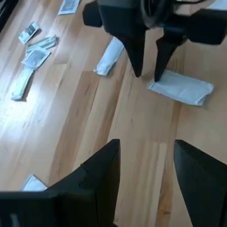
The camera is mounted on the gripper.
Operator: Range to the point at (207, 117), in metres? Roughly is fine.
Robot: About 0.25 m
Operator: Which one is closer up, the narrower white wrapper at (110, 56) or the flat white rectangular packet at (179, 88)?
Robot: The flat white rectangular packet
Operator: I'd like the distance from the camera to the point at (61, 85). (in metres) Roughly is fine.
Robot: About 0.39 m
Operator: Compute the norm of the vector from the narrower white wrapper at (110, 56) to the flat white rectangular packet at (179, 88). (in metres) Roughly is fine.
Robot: About 0.15 m
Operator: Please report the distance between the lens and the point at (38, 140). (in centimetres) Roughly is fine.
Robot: About 36 cm
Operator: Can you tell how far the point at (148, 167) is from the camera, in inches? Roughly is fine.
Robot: About 10 in
